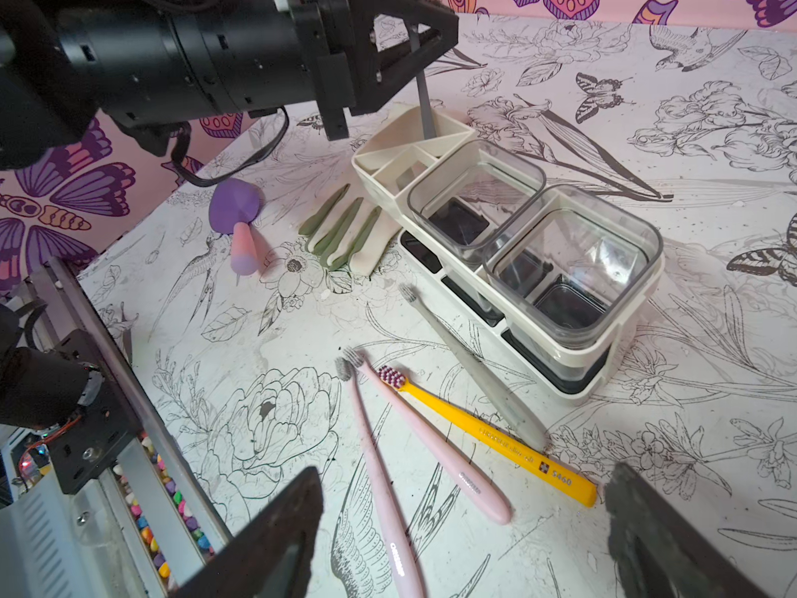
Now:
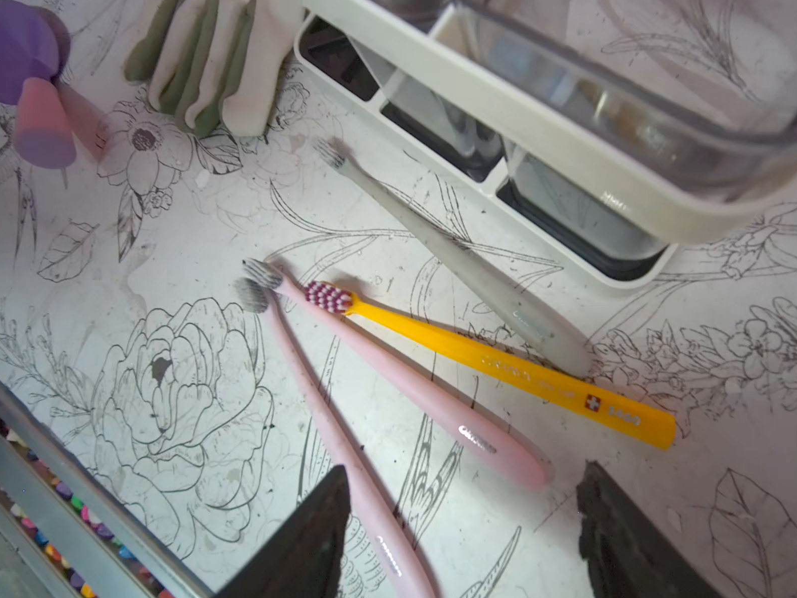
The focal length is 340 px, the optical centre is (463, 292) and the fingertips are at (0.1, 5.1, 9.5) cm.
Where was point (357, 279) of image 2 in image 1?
[409, 370]
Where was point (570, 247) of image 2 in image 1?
[540, 370]
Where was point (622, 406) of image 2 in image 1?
[563, 472]
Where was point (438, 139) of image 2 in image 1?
[471, 299]
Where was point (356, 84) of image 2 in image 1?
[430, 262]
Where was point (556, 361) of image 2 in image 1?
[526, 440]
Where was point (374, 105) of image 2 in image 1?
[438, 276]
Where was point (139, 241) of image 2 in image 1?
[275, 325]
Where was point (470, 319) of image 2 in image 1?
[476, 406]
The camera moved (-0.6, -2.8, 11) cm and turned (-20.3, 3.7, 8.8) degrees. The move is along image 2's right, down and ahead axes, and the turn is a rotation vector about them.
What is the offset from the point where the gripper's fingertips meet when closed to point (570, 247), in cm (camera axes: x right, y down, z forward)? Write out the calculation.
In image 1: (540, 370)
Lens distortion: small
Corrected for the turn = (540, 370) rotated by (20.3, -3.7, -8.8) degrees = (518, 237)
Parallax in x = 518 - 570 = -52 px
Pixels from centre = 518 - 463 = 55 px
Depth = (focal length * move right - pixels from centre * move ahead) / parallax = (340 * (-0.6) - 55 * 11) / (-52) = (-204 - 605) / (-52) = -809 / (-52) = 15.6 cm
Right of the camera = (x - centre x) * depth / focal length = (570 - 463) * 15.6 / 340 = 4.9 cm
Down from the camera = (y - centre y) * depth / focal length = (247 - 292) * 15.6 / 340 = -2.1 cm
Offset = (right, down, depth) - fingertips = (4.9, -2.1, 15.6) - (0.1, 5.1, 9.5) = (4.8, -7.2, 6.1) cm
Is that point where the fingertips would close? no
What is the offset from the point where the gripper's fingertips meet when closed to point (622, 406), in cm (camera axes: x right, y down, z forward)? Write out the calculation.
In image 1: (563, 472)
Lens distortion: small, but non-square pixels can throw off triangulation
Estimated depth ≈ 13.9 cm
Right of the camera ≈ 6.5 cm
Down from the camera ≈ 4.3 cm
Offset = (right, down, depth) - fingertips = (6.5, 4.3, 13.9) - (0.1, 5.1, 9.5) = (6.4, -0.8, 4.4) cm
Is that point where the fingertips would close? no
